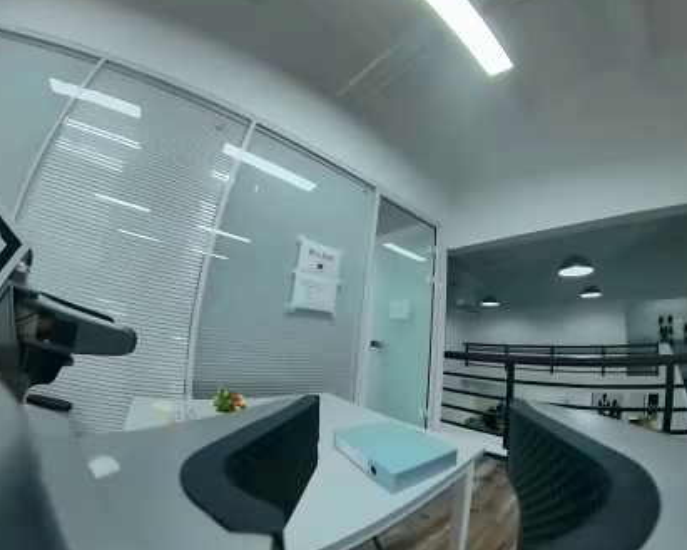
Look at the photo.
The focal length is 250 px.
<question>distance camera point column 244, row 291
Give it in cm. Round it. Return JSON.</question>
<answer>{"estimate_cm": 146}</answer>
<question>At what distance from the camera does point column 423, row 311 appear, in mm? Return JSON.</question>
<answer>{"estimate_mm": 2447}</answer>
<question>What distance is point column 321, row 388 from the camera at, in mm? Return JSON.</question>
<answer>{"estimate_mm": 1634}</answer>
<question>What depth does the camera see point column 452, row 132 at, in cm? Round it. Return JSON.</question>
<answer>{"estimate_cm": 251}</answer>
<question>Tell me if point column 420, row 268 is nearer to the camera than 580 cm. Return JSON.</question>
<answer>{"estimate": true}</answer>
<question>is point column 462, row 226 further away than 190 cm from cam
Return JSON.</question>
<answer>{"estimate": true}</answer>
